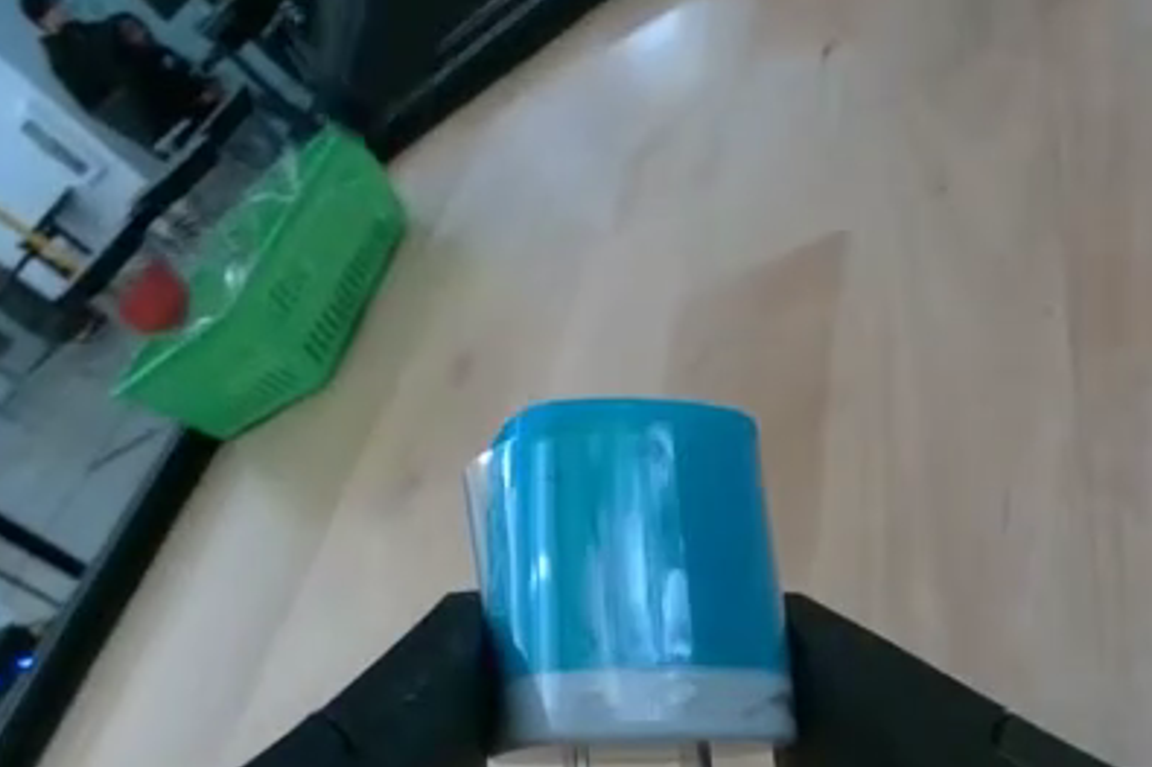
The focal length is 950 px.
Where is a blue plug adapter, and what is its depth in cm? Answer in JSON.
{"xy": [634, 575], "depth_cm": 8.7}
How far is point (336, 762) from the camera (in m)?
0.07
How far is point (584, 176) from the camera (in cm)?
35.8
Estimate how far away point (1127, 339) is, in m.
0.15
